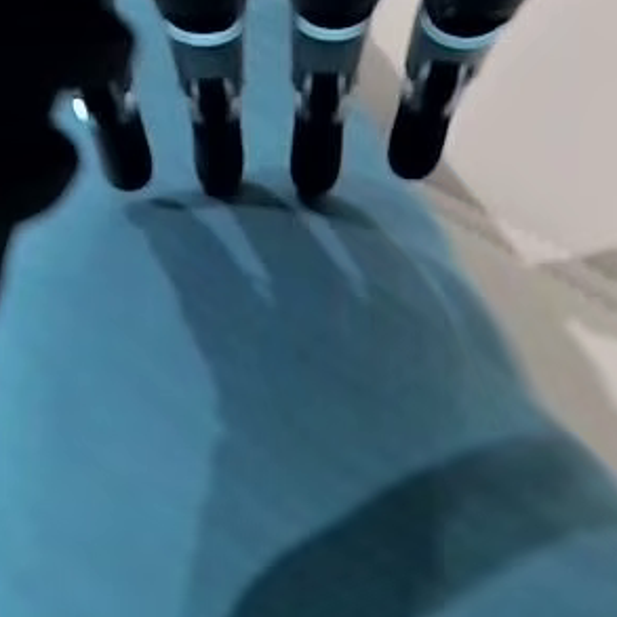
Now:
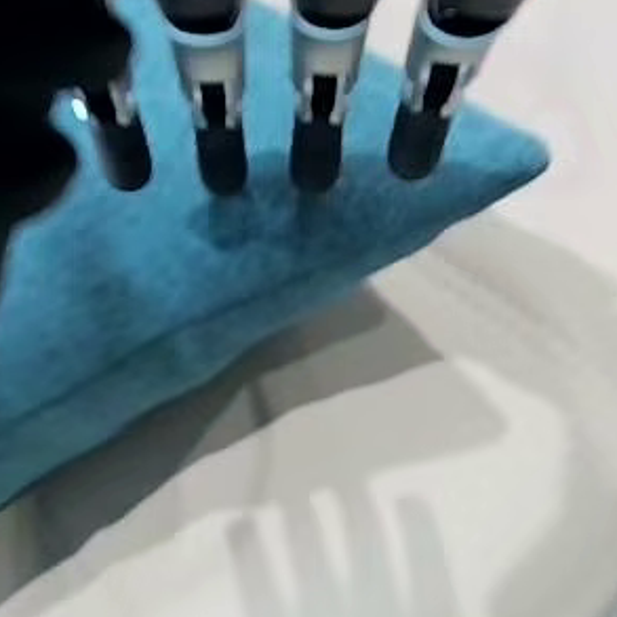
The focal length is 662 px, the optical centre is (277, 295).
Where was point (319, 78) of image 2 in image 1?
on the gripper
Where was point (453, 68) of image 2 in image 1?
on the gripper
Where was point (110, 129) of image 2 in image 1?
on the gripper
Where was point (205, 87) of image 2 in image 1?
on the gripper
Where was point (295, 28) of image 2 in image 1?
on the gripper
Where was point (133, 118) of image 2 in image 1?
on the gripper
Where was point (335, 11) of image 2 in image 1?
on the gripper
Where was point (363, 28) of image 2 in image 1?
on the gripper
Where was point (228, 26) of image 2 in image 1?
on the gripper
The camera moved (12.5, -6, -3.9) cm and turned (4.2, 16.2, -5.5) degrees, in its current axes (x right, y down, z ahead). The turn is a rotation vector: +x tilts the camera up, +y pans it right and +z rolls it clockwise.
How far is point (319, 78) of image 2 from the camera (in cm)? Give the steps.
In image 1: it moves with the camera, so can't triangulate
Depth ≈ 13.4 cm
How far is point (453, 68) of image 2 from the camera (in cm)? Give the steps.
In image 1: it moves with the camera, so can't triangulate
Depth ≈ 12.3 cm
